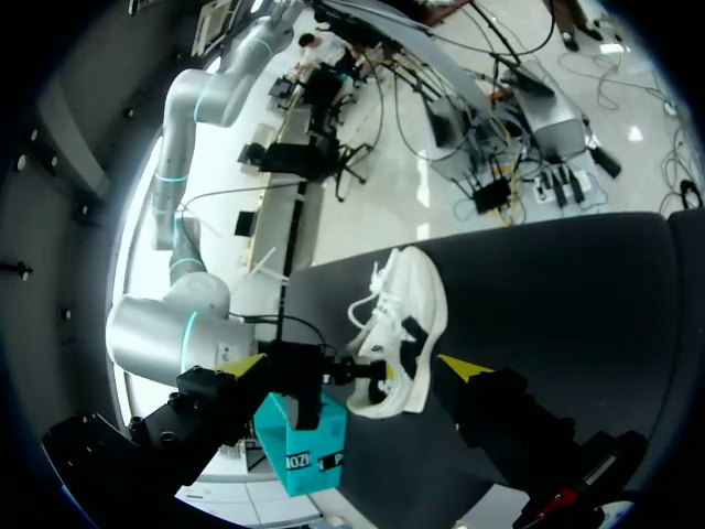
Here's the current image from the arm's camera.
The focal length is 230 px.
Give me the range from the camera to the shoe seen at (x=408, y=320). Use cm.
33

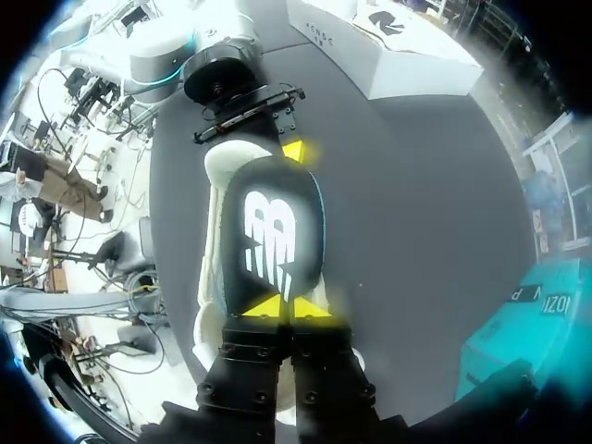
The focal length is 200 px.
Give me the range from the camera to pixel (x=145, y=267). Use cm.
82

